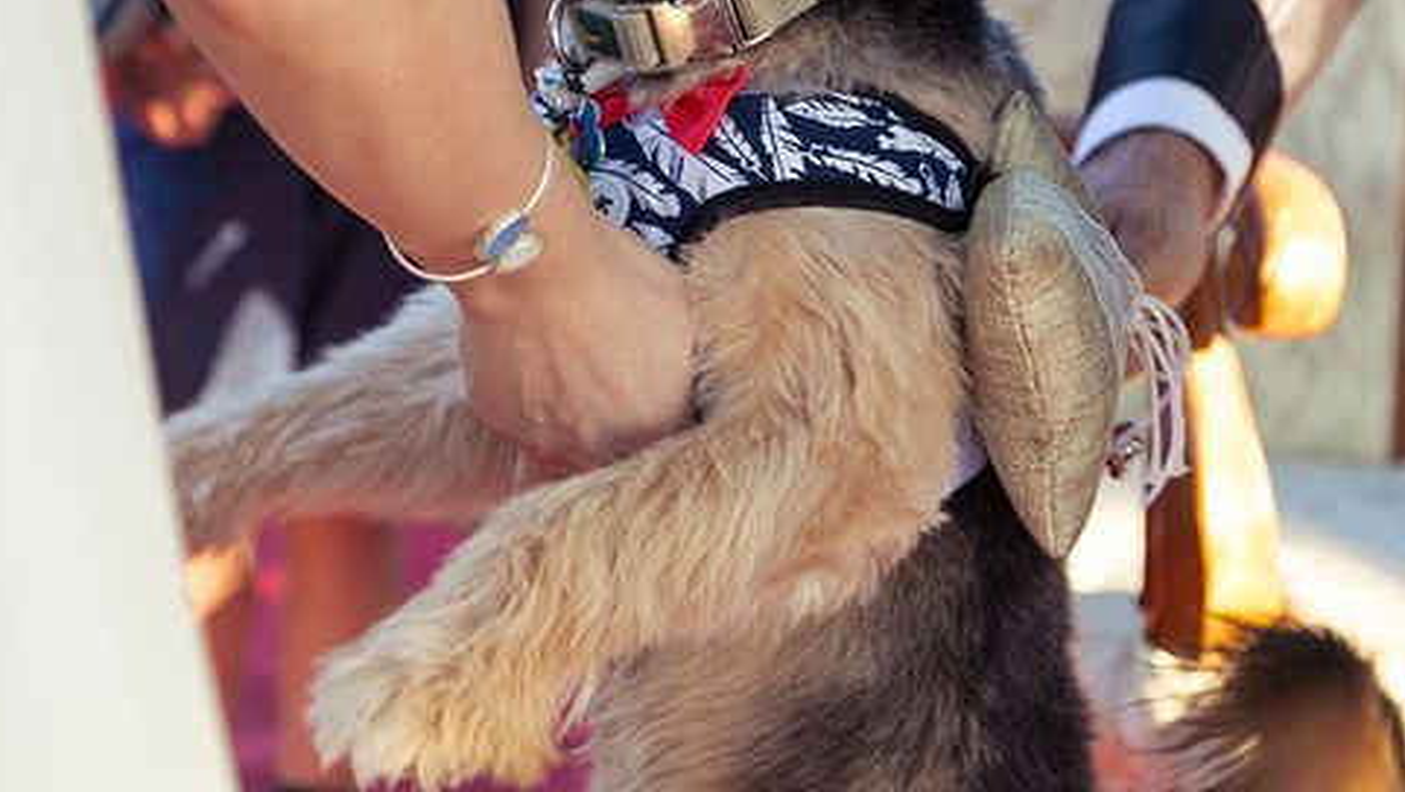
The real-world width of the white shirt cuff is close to 0.07 meters.
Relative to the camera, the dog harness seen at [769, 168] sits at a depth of 1.20 meters.
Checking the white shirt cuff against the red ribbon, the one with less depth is the red ribbon.
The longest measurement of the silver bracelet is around 0.06 meters.
